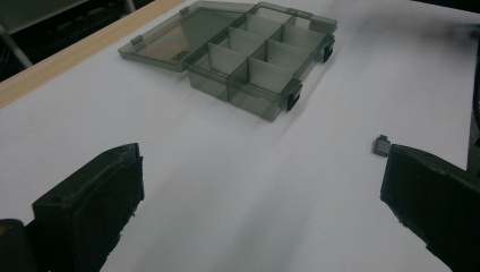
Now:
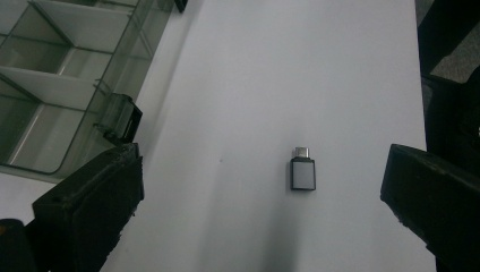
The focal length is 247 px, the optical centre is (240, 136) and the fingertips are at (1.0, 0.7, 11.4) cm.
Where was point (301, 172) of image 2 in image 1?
[382, 145]
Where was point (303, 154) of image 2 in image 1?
[384, 138]
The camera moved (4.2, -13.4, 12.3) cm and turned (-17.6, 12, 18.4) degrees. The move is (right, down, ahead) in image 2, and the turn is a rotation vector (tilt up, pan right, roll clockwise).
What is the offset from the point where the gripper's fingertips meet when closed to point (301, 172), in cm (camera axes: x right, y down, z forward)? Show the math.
In image 1: (382, 145)
Lens distortion: small
Without the rotation = (382, 145) rotated by (17.6, -12, -18.4) degrees = (310, 34)
Disparity in y = 34 - 172 = -138 px
Pixels from centre = 34 - 136 = -102 px
Depth = (focal length * move down - pixels from centre * move ahead) / disparity = (247 * (-13.4) - (-102) * 12.3) / (-138) = (-3309.8 - (-1254.6)) / (-138) = -2055.2 / (-138) = 14.9 cm
Right of the camera = (x - centre x) * depth / focal length = (301 - 240) * 14.9 / 247 = 3.7 cm
Down from the camera = (y - centre y) * depth / focal length = (172 - 136) * 14.9 / 247 = 2.2 cm
From the fingertips = (right, down, depth) - fingertips = (3.7, 2.2, 14.9) - (1.0, 0.7, 11.4) = (2.7, 1.5, 3.5) cm
If I closed now, would that point be between the fingertips? no
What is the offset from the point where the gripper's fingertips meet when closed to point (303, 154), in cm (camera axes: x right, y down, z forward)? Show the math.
In image 1: (384, 138)
Lens distortion: small
Without the rotation = (384, 138) rotated by (17.6, -12, -18.4) degrees = (311, 27)
Disparity in y = 27 - 154 = -127 px
Pixels from centre = 27 - 136 = -109 px
Depth = (focal length * move down - pixels from centre * move ahead) / disparity = (247 * (-13.4) - (-109) * 12.3) / (-127) = (-3309.8 - (-1340.7)) / (-127) = -1969.1 / (-127) = 15.5 cm
Right of the camera = (x - centre x) * depth / focal length = (303 - 240) * 15.5 / 247 = 4.0 cm
Down from the camera = (y - centre y) * depth / focal length = (154 - 136) * 15.5 / 247 = 1.1 cm
From the fingertips = (right, down, depth) - fingertips = (4.0, 1.1, 15.5) - (1.0, 0.7, 11.4) = (3.0, 0.4, 4.1) cm
If I closed now, would that point be between the fingertips? no
